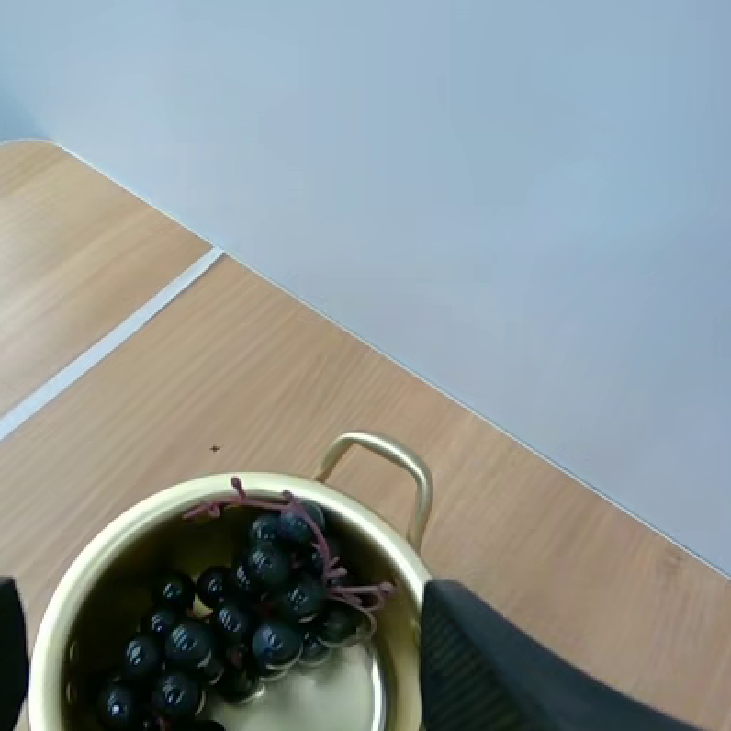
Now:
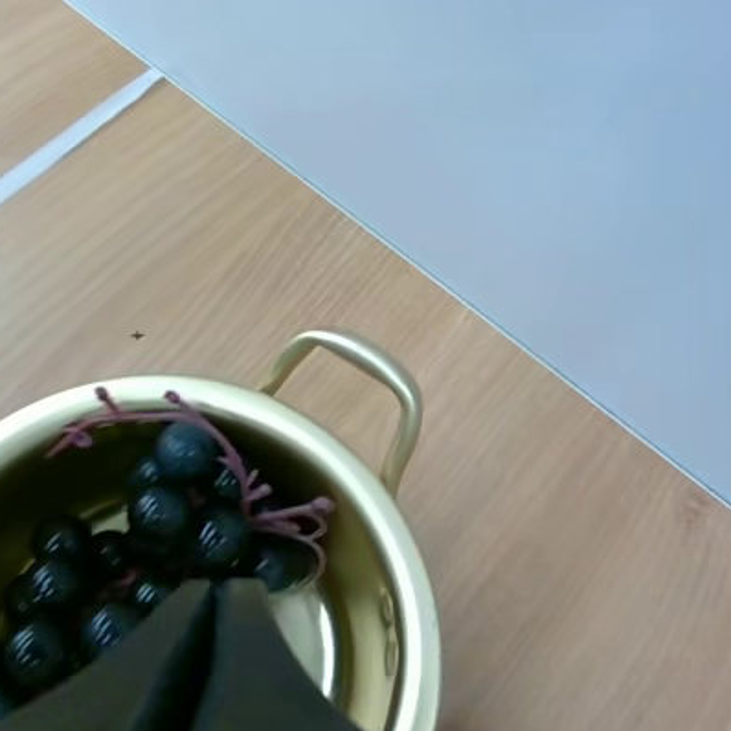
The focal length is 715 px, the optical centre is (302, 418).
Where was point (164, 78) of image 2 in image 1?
[225, 253]
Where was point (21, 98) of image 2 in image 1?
[118, 276]
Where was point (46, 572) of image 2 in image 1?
[164, 619]
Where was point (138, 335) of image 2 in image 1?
[215, 448]
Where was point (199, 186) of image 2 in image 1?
[256, 333]
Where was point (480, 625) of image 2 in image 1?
hidden
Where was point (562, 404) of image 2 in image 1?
[555, 484]
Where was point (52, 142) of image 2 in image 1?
[143, 307]
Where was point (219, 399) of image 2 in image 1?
[285, 486]
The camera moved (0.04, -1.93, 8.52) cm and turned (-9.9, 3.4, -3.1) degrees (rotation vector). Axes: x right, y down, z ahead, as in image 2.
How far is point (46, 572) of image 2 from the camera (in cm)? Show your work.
Same point in image 1: (164, 619)
Lens distortion: small
With the camera's turn undone = (164, 619) rotated by (9.9, -3.4, 3.1) degrees = (117, 484)
Disparity in y = 484 − 572 = -88 px
Pixels from centre = 484 − 418 = 66 px
Depth = (focal length × move down − pixels from centre × move ahead) ÷ disparity = (715 × (-1.93) − 66 × 8.52) ÷ (-88) = (-1379.95 − 562.32) ÷ (-88) = -1942.27 ÷ (-88) = 22.1 cm
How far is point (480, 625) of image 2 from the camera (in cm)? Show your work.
Same point in image 1: hidden, so can't triangulate
Estimated depth ≈ 27.8 cm
